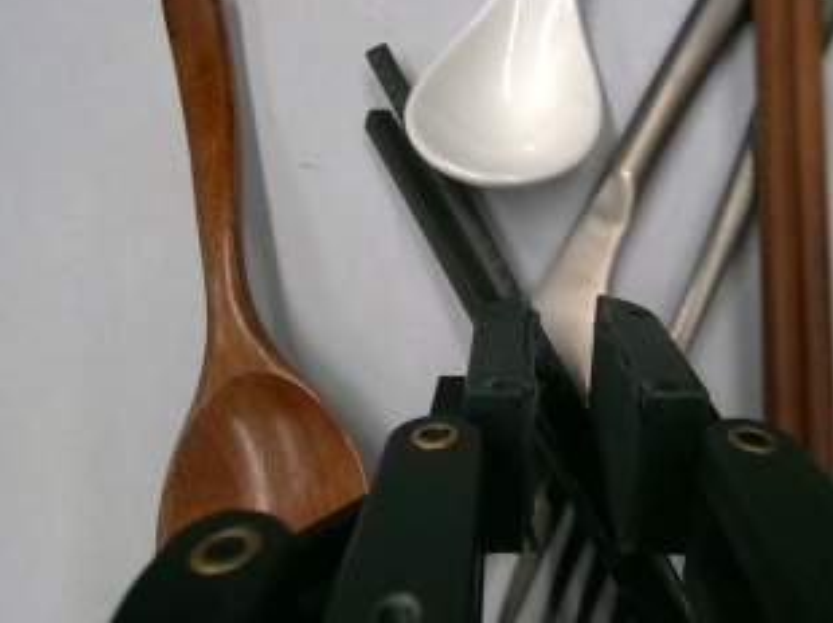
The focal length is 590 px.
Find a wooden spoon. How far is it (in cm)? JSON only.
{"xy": [267, 457], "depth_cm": 10.6}
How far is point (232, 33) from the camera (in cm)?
15.9
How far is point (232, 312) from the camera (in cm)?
11.9
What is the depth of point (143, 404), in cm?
12.3
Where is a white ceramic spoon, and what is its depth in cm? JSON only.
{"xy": [503, 103], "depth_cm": 13.3}
